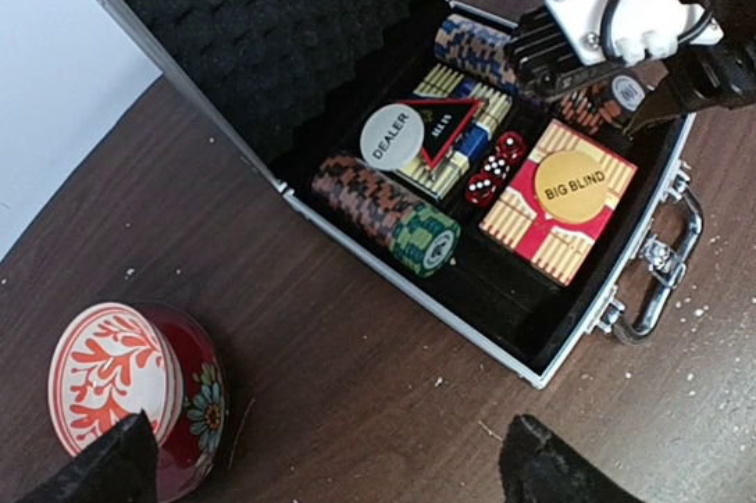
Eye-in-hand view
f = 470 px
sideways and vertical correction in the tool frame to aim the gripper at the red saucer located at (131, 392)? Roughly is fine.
15 centimetres to the left, then 17 centimetres down
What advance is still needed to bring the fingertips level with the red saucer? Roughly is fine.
About 16 centimetres
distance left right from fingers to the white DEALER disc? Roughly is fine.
4 centimetres to the right
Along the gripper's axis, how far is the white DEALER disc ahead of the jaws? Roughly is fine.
About 23 centimetres
